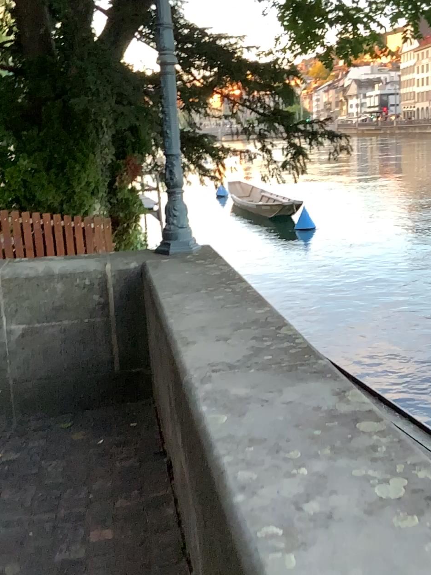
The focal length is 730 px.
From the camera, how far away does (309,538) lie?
4.04 ft

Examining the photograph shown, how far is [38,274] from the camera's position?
12.8 ft

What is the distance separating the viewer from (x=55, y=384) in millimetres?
4003

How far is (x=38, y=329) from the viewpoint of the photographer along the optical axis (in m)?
3.93

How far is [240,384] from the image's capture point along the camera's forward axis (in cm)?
200

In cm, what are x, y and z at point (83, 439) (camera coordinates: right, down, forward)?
(-65, 74, 365)

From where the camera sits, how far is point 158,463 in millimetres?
3226

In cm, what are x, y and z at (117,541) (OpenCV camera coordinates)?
(-35, 90, 265)

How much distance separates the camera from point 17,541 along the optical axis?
107 inches

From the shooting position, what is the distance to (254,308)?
281 centimetres

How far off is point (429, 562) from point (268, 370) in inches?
39.3

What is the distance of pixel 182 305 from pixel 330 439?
4.55 feet

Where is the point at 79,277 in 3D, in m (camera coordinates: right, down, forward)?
(-0.72, -0.05, 3.94)

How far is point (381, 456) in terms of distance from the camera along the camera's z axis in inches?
59.0
